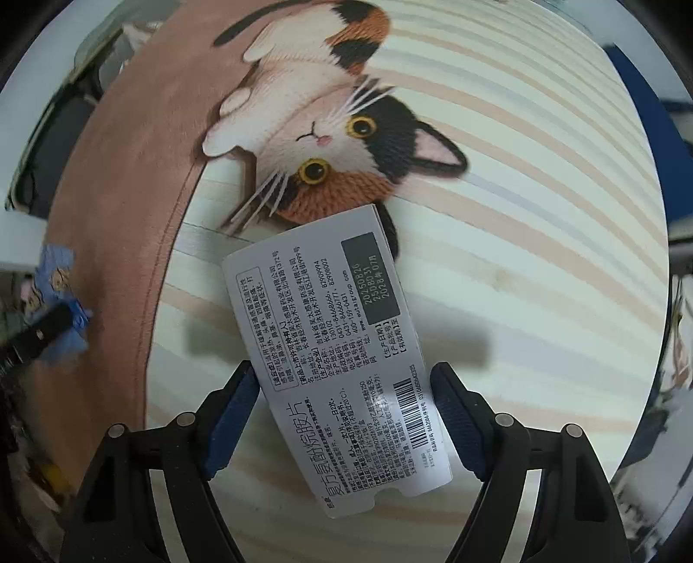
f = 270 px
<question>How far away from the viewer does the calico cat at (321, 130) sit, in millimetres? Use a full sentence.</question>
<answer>The distance from the camera to the calico cat at (321, 130) is 153mm.</answer>
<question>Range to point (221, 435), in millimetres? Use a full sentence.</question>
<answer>The distance from the camera to point (221, 435) is 71mm.</answer>
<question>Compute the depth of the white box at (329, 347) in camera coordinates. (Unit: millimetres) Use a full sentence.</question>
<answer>Looking through the camera, the white box at (329, 347) is about 105mm away.</answer>
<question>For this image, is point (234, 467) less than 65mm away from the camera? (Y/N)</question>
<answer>N.</answer>
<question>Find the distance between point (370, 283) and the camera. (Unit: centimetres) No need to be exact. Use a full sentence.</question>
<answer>Point (370, 283) sits 10cm from the camera.</answer>
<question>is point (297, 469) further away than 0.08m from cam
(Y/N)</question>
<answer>Y.</answer>
